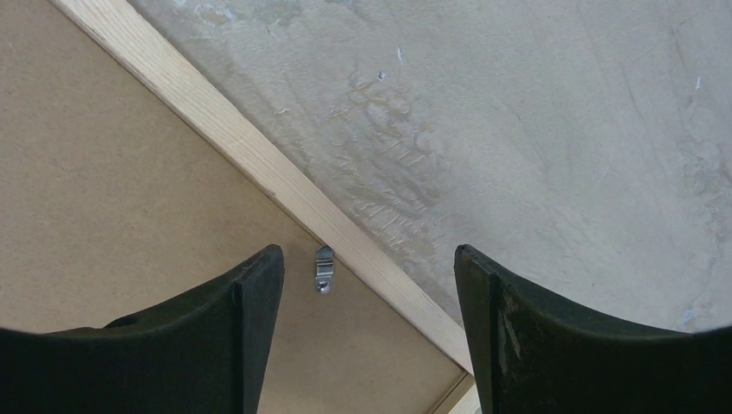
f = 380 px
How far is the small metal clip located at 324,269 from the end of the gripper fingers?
1.3 inches.

